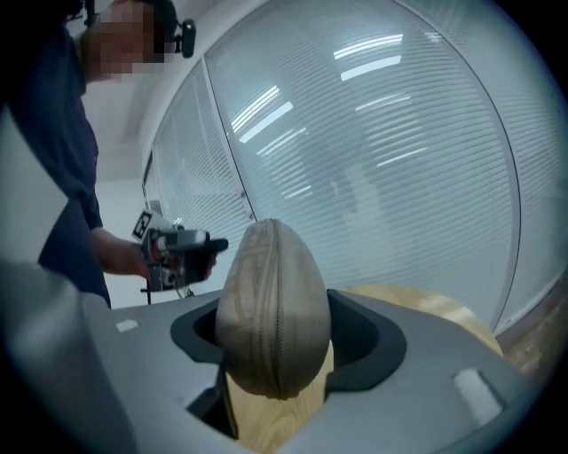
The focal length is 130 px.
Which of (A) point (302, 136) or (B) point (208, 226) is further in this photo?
(B) point (208, 226)

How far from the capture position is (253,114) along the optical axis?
1.548ft

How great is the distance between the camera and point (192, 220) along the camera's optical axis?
2.830 feet

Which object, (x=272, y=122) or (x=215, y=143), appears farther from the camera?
(x=215, y=143)

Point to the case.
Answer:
[270, 301]

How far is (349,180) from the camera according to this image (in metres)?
0.384

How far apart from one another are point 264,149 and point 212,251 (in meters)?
0.435

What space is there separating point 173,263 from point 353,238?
48.3 cm

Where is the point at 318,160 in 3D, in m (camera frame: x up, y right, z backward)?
(0.216, 0.109, -0.412)

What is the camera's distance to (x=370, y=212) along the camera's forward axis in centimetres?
37.5

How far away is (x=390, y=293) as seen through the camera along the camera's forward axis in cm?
35.9

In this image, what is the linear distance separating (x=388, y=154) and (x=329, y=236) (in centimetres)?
32.1

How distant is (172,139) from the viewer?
841 millimetres

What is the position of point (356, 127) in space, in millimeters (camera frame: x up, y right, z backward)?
(306, 219, -330)

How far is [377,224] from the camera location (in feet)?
1.219

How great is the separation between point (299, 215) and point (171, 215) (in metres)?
1.268

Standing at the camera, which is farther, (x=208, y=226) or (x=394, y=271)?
(x=208, y=226)

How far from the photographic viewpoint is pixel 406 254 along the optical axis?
34.2 centimetres
